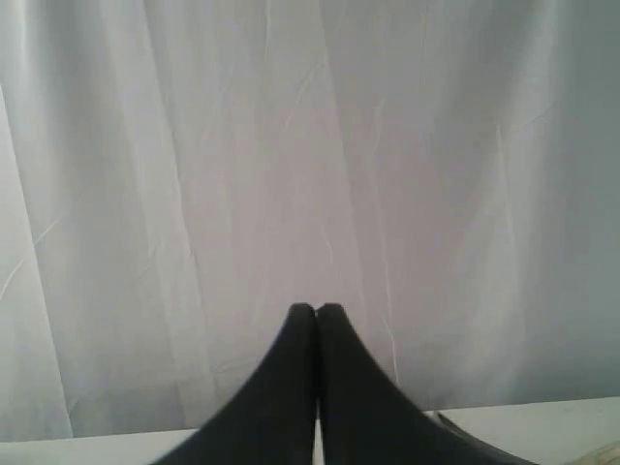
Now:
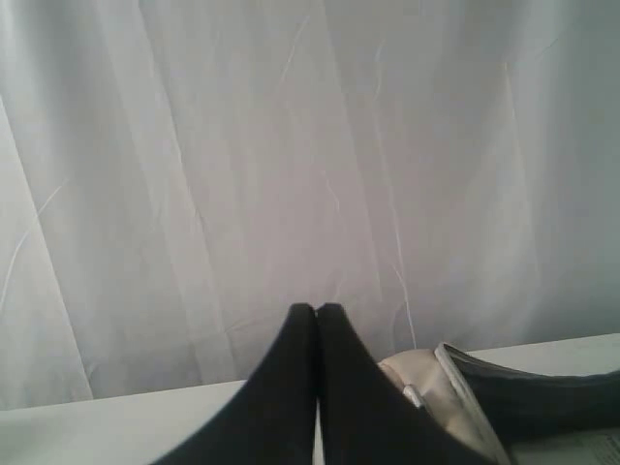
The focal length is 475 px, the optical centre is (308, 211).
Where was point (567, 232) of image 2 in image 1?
[554, 293]
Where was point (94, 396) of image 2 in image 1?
[74, 433]
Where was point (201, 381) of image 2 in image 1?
[184, 423]
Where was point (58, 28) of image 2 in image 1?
[71, 68]
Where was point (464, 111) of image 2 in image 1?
[458, 170]
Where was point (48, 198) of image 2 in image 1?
[46, 229]
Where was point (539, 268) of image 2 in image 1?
[526, 327]
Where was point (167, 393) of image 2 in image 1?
[147, 435]
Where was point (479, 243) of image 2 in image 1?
[468, 298]
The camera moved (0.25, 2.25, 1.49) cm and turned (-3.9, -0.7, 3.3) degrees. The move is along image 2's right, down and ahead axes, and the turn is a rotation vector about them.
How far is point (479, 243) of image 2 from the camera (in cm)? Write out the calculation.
In image 1: (468, 298)
Lens distortion: small
With the camera's turn undone = (468, 298) rotated by (3.9, 0.7, -3.3) degrees = (477, 256)
Shift in y = 256 - 243 = 13 px
Pixels from centre = 256 - 211 = 45 px
Depth = (focal length · move down - pixels from centre · move ahead) / shift = (475 · 2.25 - 45 · 1.49) / 13 = (1068.75 - 67.05) / 13 = 1001.7 / 13 = 77.1 cm
